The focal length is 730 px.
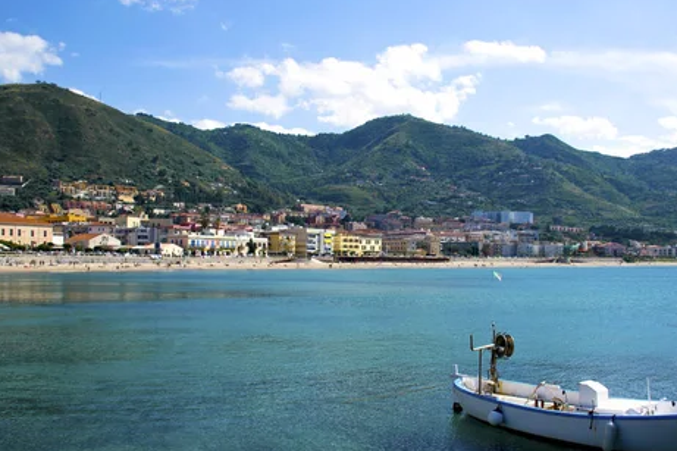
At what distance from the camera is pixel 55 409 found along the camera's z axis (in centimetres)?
1759

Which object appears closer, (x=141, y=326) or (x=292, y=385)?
(x=292, y=385)

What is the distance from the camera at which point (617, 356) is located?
27352 mm

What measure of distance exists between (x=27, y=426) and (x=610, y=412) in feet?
41.1

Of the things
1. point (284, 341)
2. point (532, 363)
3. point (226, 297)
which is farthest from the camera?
point (226, 297)

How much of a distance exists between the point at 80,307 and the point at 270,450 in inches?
1166

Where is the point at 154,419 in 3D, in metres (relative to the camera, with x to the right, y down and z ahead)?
(-4.24, 4.47, 16.88)

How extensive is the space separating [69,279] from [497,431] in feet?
194

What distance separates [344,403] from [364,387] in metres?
2.04

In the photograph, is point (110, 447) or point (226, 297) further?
point (226, 297)

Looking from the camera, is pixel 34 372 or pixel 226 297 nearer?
pixel 34 372

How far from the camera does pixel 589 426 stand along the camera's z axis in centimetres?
1503

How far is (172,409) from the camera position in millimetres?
17900

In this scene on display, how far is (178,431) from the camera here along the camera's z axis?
52.5 feet

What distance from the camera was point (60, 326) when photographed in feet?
107

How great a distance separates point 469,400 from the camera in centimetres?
1764

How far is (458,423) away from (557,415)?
2.56 meters

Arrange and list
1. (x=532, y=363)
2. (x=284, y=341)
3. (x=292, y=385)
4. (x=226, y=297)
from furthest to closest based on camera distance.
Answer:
(x=226, y=297), (x=284, y=341), (x=532, y=363), (x=292, y=385)

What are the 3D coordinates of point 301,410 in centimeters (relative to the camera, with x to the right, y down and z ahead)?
(-91, 455, 1805)

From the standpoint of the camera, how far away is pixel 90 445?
48.7 feet

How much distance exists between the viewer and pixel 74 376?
2154 centimetres

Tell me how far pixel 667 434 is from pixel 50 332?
2464 centimetres

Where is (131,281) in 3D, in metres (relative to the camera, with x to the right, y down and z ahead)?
(-19.98, 5.39, 70.36)
